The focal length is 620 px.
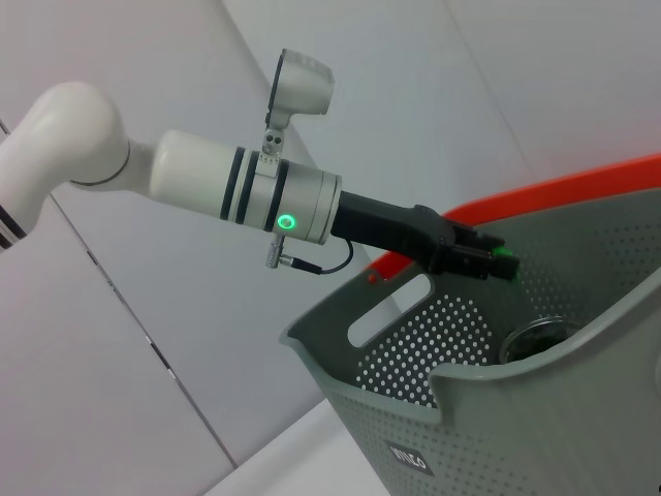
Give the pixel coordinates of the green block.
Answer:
(503, 250)

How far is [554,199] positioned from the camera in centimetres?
55.4

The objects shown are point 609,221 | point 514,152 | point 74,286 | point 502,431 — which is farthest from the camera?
point 74,286

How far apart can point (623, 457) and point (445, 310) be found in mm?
351

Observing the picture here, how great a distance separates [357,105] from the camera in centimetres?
80.5

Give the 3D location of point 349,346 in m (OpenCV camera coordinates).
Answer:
(0.013, 0.092, 0.610)

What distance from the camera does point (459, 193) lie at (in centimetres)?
73.0

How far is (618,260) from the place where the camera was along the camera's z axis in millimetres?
530

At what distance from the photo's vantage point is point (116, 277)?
809 mm

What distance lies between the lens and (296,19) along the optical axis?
822 millimetres

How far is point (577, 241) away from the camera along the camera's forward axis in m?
0.553

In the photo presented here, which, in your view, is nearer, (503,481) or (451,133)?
(503,481)

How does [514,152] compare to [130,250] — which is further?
[130,250]

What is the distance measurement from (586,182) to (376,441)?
271mm

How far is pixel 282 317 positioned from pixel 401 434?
0.494 metres

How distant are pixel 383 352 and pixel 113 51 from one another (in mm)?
543

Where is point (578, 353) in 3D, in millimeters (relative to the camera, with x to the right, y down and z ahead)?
(108, 45, 281)

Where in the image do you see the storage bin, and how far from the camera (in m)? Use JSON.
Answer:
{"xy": [578, 412], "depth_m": 0.295}

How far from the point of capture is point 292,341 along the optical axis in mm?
545
